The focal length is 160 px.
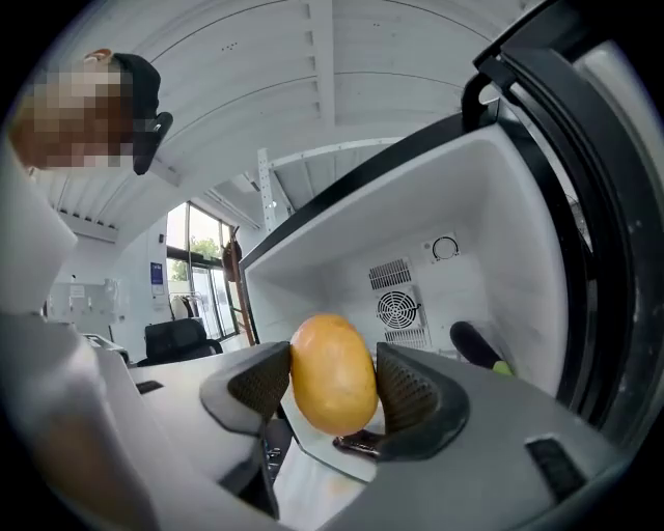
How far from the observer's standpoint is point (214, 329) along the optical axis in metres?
3.522

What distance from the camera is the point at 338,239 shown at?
0.217 m

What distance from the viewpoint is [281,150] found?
1373mm

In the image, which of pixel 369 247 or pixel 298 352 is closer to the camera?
pixel 298 352

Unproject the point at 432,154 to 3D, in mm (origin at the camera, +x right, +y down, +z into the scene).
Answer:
(72, -81, 88)

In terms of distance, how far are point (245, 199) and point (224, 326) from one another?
418.6 cm

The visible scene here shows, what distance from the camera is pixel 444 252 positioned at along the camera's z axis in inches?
9.67

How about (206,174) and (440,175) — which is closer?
(440,175)

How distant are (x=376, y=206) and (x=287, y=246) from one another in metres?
0.119

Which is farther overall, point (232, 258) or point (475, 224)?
point (232, 258)

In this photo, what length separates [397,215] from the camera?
17.3cm

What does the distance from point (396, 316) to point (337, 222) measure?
23.7 centimetres

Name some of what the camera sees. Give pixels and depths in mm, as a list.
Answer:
- fruit [333, 372]: 80 mm

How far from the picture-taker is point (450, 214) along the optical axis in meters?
0.196

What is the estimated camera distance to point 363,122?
1.320 meters

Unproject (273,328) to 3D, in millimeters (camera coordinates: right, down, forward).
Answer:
(-115, 122, 279)

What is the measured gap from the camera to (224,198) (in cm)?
427.8

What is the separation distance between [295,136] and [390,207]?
5.861 feet
